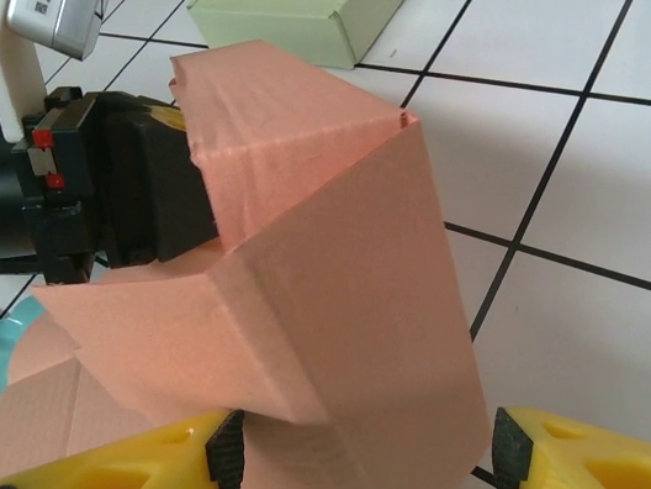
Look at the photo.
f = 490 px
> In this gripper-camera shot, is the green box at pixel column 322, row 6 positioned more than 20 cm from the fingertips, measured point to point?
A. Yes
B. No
A.
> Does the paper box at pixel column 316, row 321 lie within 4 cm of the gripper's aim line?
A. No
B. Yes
B.
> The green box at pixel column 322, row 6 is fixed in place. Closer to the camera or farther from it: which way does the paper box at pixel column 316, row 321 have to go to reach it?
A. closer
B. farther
B.
